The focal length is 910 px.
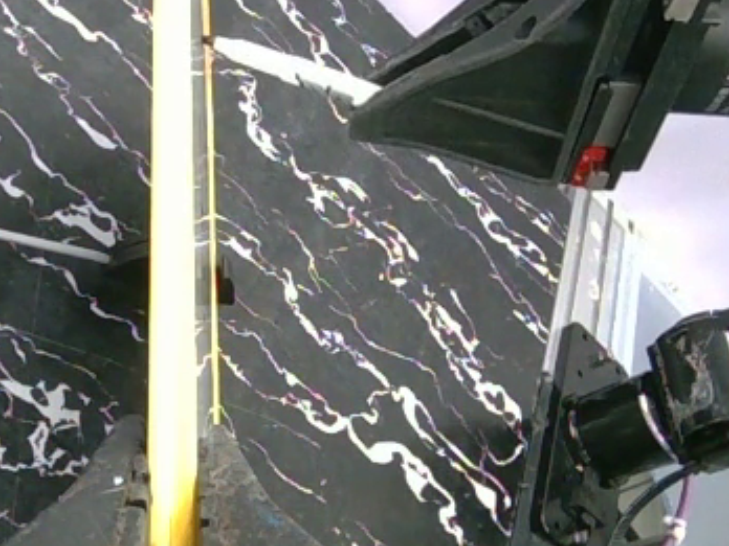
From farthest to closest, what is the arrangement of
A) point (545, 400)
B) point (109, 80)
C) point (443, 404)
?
point (545, 400) > point (443, 404) > point (109, 80)

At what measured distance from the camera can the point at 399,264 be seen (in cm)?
60.8

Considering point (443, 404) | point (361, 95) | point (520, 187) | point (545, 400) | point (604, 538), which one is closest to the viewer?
point (361, 95)

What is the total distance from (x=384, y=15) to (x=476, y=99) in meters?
0.443

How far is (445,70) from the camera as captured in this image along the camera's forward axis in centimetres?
33.3

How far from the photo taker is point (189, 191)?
0.441 ft

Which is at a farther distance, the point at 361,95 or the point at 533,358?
the point at 533,358

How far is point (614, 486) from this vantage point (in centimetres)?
63.0

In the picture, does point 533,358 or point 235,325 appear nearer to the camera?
point 235,325

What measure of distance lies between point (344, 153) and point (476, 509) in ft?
0.806

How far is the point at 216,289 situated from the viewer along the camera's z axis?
0.477 m

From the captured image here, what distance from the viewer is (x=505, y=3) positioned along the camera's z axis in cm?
33.8

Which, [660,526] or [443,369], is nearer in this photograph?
[443,369]

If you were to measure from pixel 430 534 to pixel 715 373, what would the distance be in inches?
7.64

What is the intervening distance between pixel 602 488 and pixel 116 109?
395 mm

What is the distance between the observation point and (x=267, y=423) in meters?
0.461

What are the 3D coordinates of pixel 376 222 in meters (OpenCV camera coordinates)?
(0.005, -0.032, 0.612)

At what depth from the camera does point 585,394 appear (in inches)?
25.60

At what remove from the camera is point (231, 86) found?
0.570 meters

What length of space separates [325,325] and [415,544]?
132mm

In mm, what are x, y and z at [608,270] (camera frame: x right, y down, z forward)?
(201, 0, 823)

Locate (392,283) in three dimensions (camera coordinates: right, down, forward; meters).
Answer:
(0.016, 0.007, 0.593)

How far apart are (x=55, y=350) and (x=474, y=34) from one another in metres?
0.216
